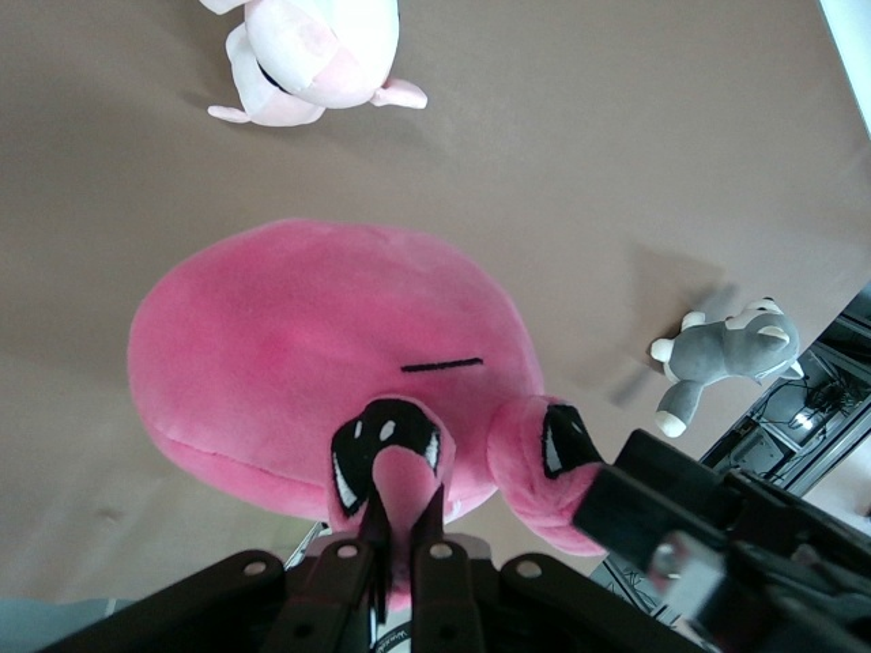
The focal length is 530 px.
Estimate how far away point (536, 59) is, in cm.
56.5
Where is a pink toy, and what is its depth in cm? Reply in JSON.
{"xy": [321, 366], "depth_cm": 18.8}
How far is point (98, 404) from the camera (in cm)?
56.8
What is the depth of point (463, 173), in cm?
59.9
